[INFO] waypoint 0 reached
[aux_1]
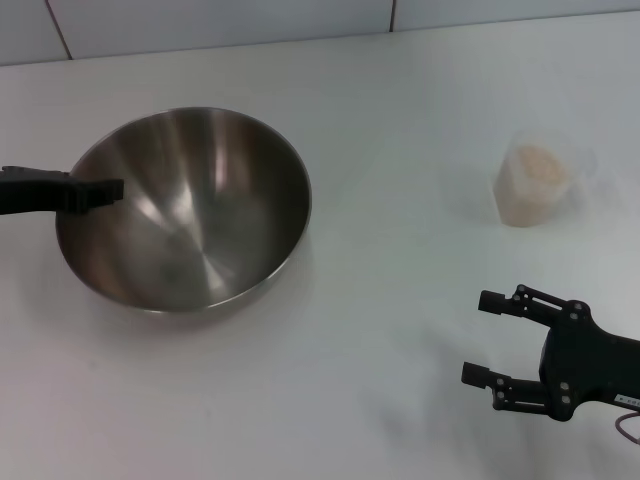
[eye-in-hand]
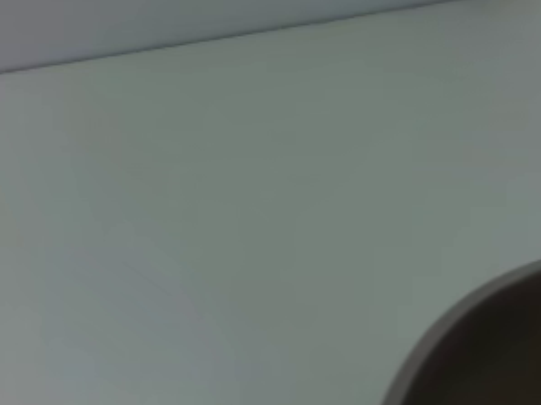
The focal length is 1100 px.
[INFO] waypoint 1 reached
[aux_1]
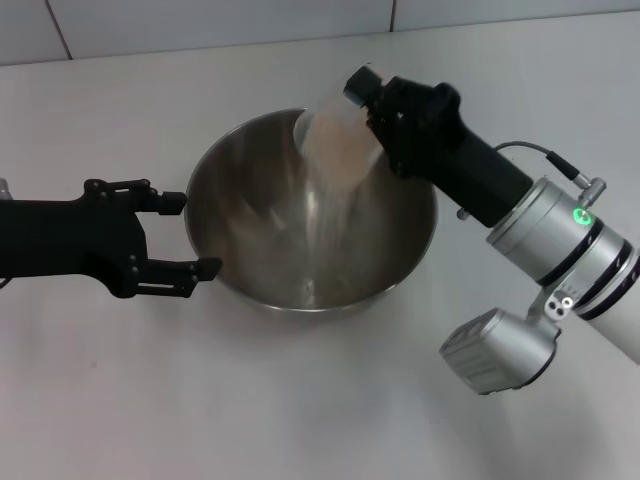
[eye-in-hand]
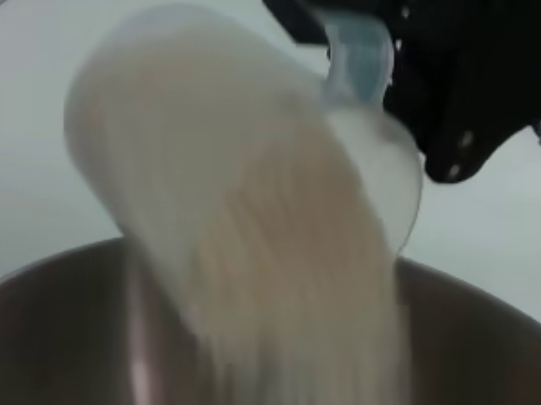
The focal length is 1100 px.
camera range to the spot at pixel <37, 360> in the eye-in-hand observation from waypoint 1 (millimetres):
366
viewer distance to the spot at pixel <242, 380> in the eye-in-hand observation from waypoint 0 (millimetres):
323
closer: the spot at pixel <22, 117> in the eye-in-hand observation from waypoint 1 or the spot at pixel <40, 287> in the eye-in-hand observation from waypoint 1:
spot at pixel <40, 287> in the eye-in-hand observation from waypoint 1
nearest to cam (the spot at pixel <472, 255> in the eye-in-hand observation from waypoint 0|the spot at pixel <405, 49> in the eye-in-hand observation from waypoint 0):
spot at pixel <472, 255> in the eye-in-hand observation from waypoint 0
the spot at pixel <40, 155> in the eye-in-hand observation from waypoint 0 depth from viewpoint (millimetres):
367
